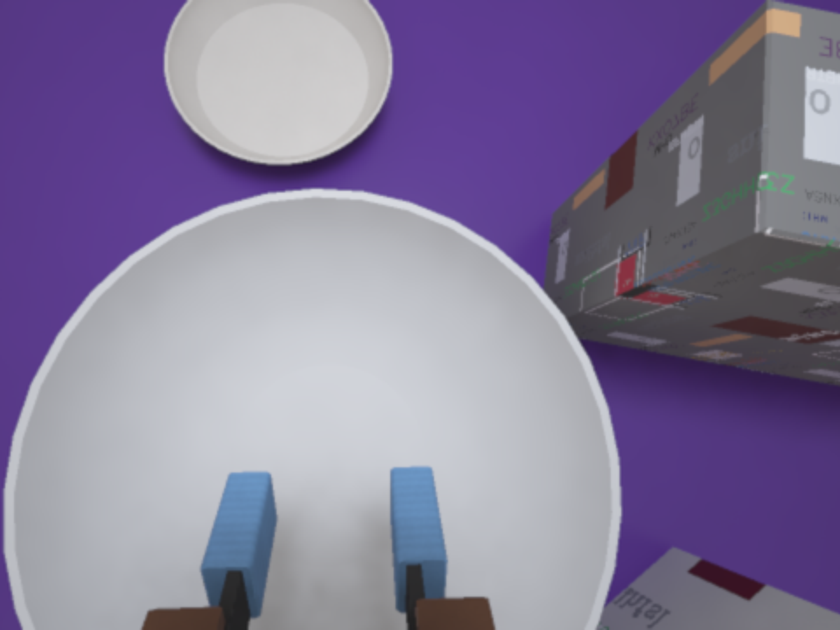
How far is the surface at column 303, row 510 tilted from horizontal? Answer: 0°.
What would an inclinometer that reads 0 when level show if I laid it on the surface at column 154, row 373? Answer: 44°.
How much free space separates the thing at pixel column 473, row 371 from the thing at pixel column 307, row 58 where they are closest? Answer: 4.1 cm.
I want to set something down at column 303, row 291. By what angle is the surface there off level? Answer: 40°.
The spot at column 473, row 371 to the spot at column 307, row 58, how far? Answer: 16.6 cm.
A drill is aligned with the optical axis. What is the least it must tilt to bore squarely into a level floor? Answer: 13°.
